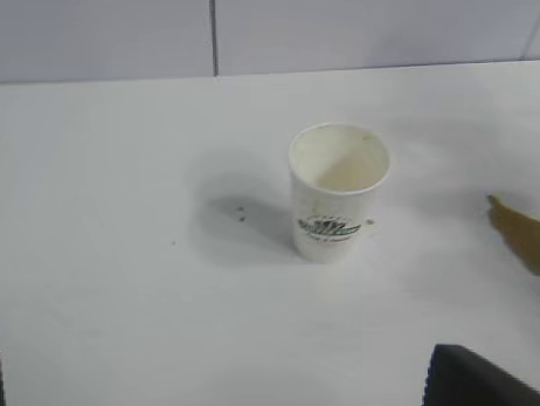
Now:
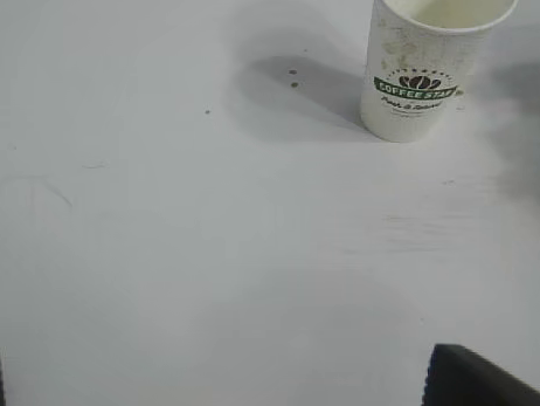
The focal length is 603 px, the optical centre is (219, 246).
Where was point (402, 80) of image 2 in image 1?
[316, 223]
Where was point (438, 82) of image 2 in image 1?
[344, 224]
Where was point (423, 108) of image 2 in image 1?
[337, 240]
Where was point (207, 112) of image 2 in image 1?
[172, 244]
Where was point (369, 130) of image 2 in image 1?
[301, 254]
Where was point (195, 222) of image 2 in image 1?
[162, 335]
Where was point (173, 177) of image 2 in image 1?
[144, 298]
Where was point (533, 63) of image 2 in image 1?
[429, 198]
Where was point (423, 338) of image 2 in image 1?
out of view
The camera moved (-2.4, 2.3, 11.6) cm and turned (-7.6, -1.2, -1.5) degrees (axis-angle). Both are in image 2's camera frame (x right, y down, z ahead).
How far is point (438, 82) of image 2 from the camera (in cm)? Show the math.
Same point in image 1: (344, 224)
Lens distortion: small
With the camera's turn undone = (344, 224) rotated by (7.6, 1.2, 1.5) degrees = (361, 146)
Parallax in x = 361 - 438 = -77 px
Pixels from centre = 361 - 219 = 142 px
Depth = (focal length * move right - pixels from centre * move ahead) / parallax = (603 * (-2.4) - 142 * 11.6) / (-77) = (-1447.2 - 1647.2) / (-77) = -3094.4 / (-77) = 40.2 cm
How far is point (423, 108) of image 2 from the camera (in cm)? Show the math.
Same point in image 1: (337, 240)
Lens distortion: small
With the camera's turn undone = (337, 240) rotated by (7.6, 1.2, 1.5) degrees = (353, 163)
Parallax in x = 353 - 423 = -70 px
Pixels from centre = 353 - 219 = 134 px
Depth = (focal length * move right - pixels from centre * move ahead) / parallax = (603 * (-2.4) - 134 * 11.6) / (-70) = (-1447.2 - 1554.4) / (-70) = -3001.6 / (-70) = 42.9 cm
